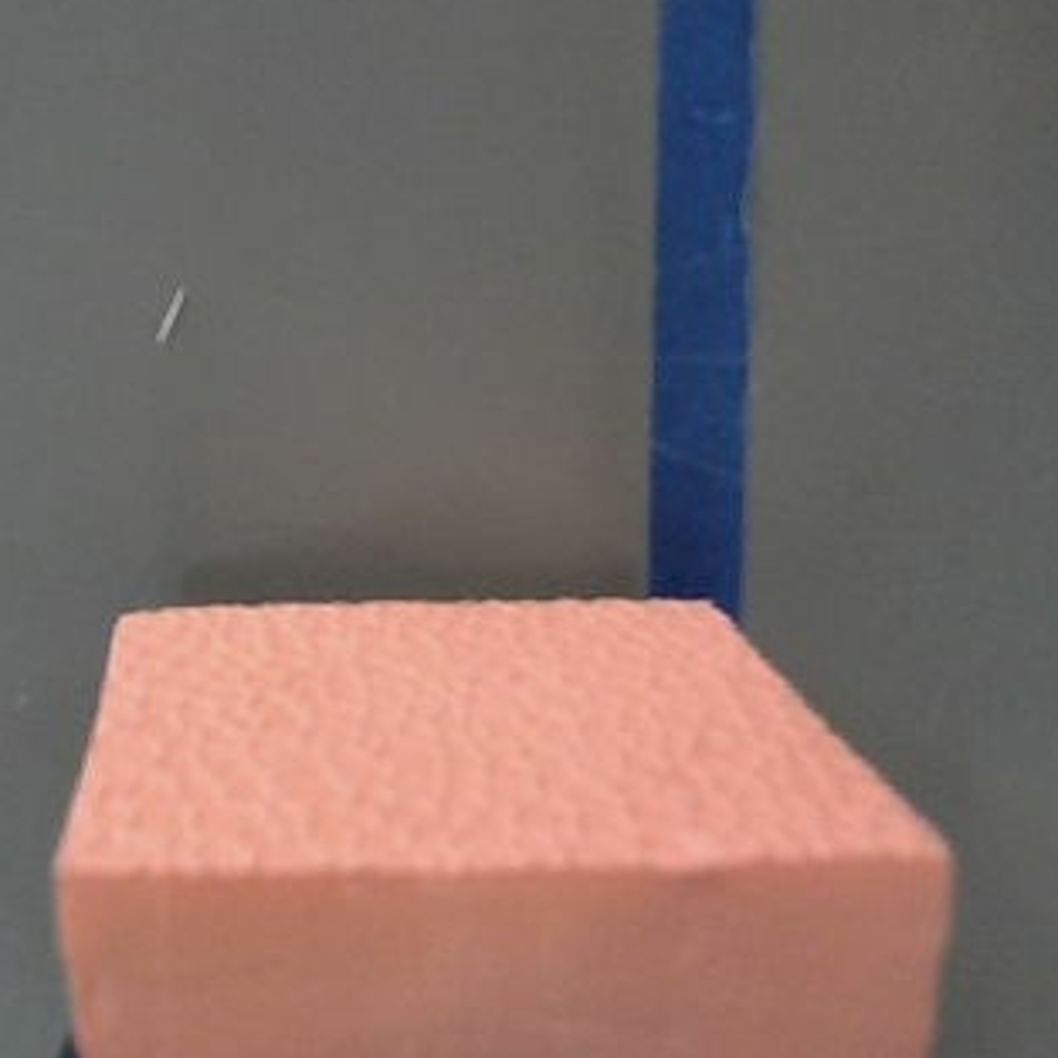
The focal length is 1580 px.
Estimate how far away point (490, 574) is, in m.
0.167
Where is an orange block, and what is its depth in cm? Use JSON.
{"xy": [503, 947], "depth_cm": 11.3}
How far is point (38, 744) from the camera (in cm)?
17.2
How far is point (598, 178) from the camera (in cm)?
16.1
